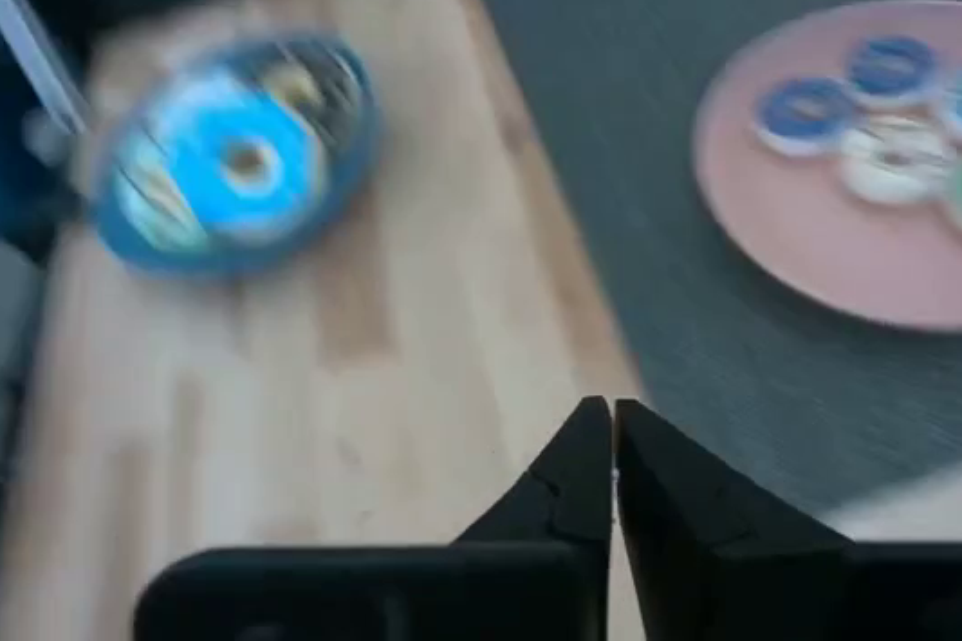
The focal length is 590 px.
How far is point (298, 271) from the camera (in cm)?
36.2
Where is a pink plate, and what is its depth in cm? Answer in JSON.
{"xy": [883, 262], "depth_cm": 27.4}
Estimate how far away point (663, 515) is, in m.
0.072
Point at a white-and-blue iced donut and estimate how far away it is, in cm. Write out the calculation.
Position in the image: (807, 111)
Edges: (757, 117), (854, 117)
Span in pixels = 854 - 757 = 97 px
Actual span ≈ 4.8 cm
Distance from the camera = focal length · actual span / span in pixels = 590 · 4.8 / 97 = 29.2 cm
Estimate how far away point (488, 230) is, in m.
0.344
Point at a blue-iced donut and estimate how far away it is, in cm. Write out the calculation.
Position in the image: (246, 159)
Edges: (186, 203), (308, 126)
Span in pixels = √((308 - 186)² + (203 - 126)²) = 144 px
Actual span ≈ 8.3 cm
Distance from the camera = focal length · actual span / span in pixels = 590 · 8.3 / 144 = 34.0 cm
